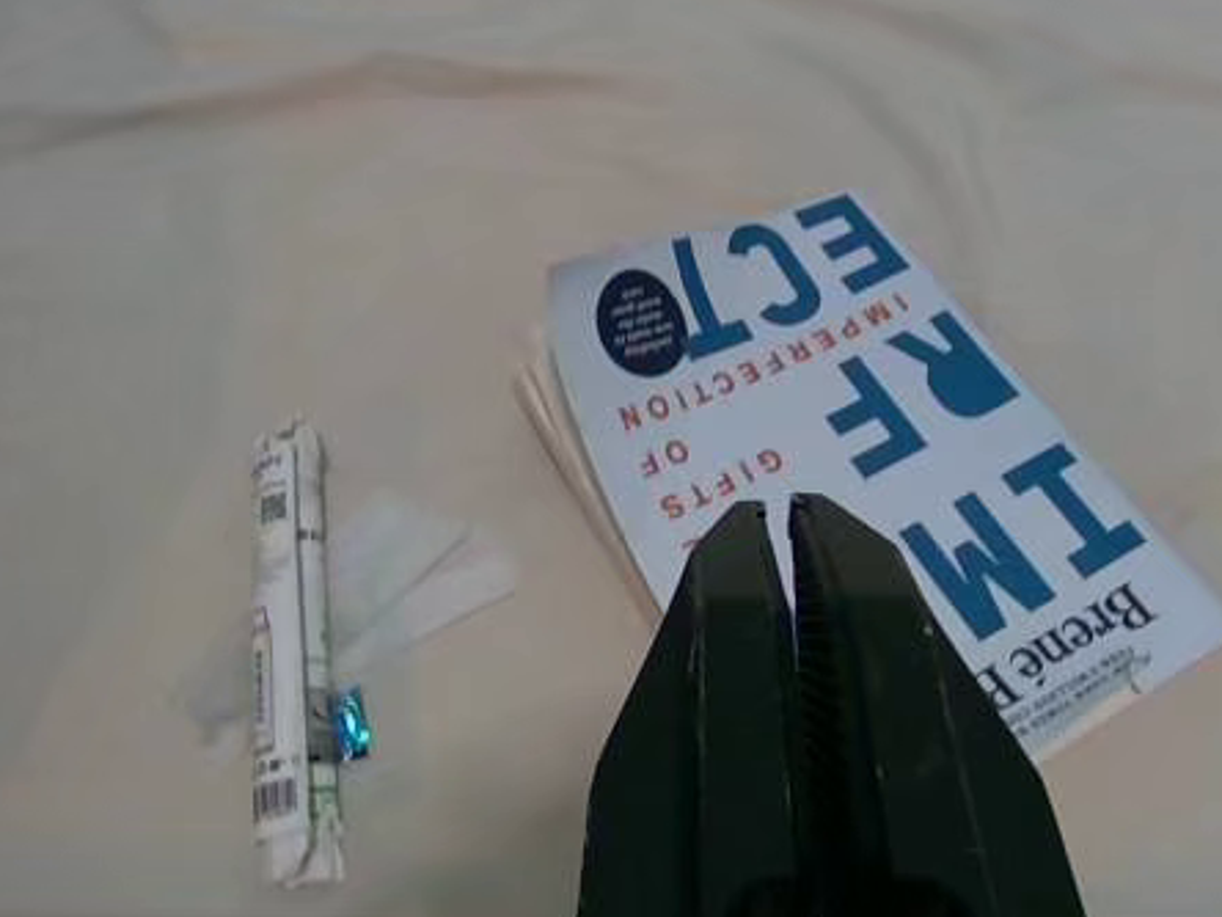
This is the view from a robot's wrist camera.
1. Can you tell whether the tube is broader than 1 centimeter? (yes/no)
Yes
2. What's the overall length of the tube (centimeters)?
Around 14.9 centimeters
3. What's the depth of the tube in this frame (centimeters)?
Around 34.5 centimeters
